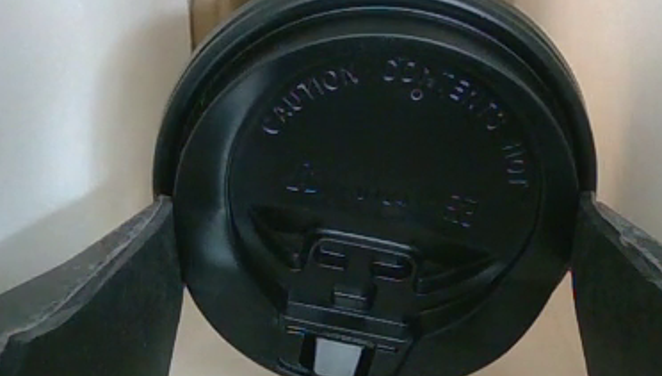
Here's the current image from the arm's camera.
How far off is the coffee cup near <376, 147> from whoever took this picture?
A) 25.6 centimeters
B) 7.4 centimeters
C) 13.8 centimeters
D) 4.0 centimeters
-> C) 13.8 centimeters
How far off is the spot at <655, 360> from whoever took this picture?
A) 25.8 centimeters
B) 41.2 centimeters
C) 10.1 centimeters
D) 16.1 centimeters
-> C) 10.1 centimeters
How far off is the spot at <648, 366> from whoever took this picture?
A) 2.3 centimeters
B) 4.8 centimeters
C) 21.9 centimeters
D) 10.3 centimeters
-> D) 10.3 centimeters
How far off is the spot at <201, 214> from whoever took this picture?
A) 1.7 centimeters
B) 3.4 centimeters
C) 14.4 centimeters
D) 7.0 centimeters
-> C) 14.4 centimeters
